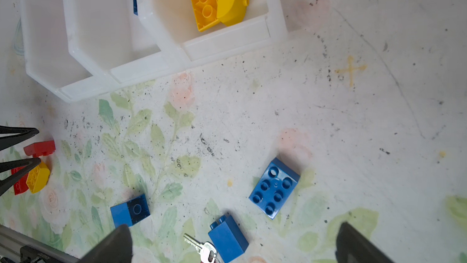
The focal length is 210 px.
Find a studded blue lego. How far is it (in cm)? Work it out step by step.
Position in the image: (279, 180)
Endpoints: (260, 208), (288, 167)
Span in pixels = √((288 − 260)² + (208 − 167)²) = 50 px
Actual span ≈ 5.0 cm
Depth = focal length × actual span / span in pixels = 210 × 5.0 / 50 = 21.0 cm
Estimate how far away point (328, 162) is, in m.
0.206
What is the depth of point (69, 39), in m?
0.251
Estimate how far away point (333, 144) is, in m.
0.204
